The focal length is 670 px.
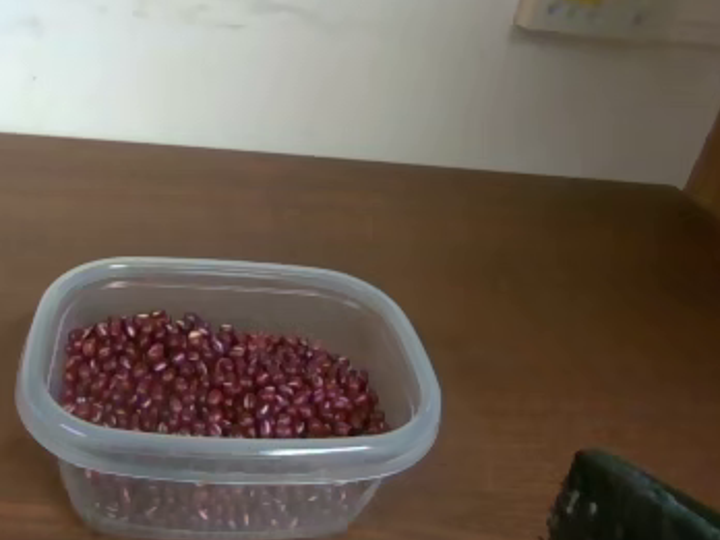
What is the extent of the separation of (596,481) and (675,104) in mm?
689

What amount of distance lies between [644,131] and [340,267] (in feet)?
1.295

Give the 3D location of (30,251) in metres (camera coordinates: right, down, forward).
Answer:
(-0.216, -0.011, 0.411)

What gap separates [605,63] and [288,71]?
296 millimetres

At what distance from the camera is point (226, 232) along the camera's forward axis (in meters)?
0.485

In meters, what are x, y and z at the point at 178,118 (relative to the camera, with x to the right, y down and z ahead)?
(-0.163, -0.136, 0.581)

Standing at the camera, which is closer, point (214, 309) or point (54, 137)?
point (214, 309)

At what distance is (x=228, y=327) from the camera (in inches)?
12.53

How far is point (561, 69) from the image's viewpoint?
649 millimetres

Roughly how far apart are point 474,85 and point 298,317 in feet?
1.273

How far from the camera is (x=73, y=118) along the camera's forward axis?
0.556 metres

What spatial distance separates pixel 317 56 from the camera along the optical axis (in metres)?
0.583

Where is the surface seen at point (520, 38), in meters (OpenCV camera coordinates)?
(0.140, -0.208, 0.622)

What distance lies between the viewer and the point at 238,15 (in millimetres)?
547

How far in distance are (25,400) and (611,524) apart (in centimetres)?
19.4

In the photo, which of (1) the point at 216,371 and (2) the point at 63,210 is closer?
(1) the point at 216,371

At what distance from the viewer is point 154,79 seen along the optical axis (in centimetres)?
55.7

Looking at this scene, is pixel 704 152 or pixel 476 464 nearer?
pixel 476 464

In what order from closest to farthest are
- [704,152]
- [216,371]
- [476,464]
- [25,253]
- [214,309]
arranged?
1. [216,371]
2. [214,309]
3. [476,464]
4. [25,253]
5. [704,152]

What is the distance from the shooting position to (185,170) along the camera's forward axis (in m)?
0.554

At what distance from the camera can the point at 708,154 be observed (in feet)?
2.364

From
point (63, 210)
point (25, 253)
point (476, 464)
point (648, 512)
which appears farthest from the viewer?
point (63, 210)

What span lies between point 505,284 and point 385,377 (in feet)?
0.751
